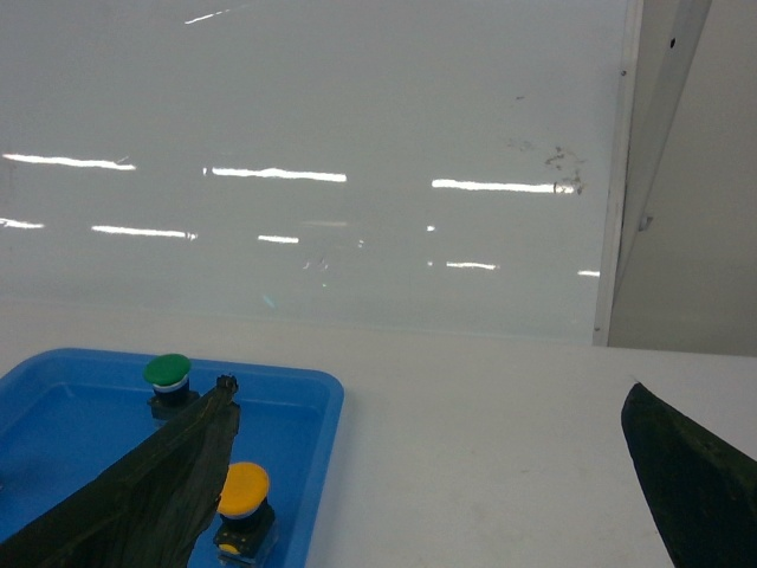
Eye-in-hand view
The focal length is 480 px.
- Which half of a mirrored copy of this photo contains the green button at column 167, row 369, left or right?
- right
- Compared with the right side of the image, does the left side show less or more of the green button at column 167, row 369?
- more
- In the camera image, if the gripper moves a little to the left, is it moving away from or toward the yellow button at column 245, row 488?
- toward
